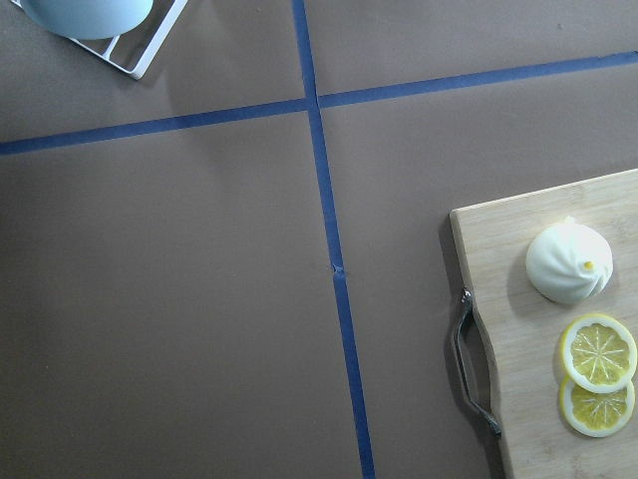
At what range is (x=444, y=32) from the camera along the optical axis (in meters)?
0.370

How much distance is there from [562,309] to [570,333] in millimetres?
19

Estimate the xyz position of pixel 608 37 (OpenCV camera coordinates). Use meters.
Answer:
(0.234, -0.165, 0.372)

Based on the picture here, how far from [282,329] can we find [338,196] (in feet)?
0.377

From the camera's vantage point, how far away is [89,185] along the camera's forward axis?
1.197ft

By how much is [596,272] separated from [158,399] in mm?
340

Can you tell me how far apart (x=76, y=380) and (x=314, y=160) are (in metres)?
0.255

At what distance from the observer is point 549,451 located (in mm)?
361

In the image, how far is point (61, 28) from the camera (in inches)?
10.16

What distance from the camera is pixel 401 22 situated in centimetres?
37.0

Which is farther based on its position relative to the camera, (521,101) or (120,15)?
(521,101)

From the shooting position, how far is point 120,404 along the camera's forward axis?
0.364 meters

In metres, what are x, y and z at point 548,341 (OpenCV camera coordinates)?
(0.179, 0.078, 0.361)

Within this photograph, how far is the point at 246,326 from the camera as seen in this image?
0.367 meters

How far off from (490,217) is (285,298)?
0.173 m

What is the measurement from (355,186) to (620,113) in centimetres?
22.2

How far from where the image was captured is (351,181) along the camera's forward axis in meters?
0.369

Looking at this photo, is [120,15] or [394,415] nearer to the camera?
[120,15]

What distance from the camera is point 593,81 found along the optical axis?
0.372 meters

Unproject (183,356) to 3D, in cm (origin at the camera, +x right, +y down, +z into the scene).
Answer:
(-10.7, 9.0, 36.6)
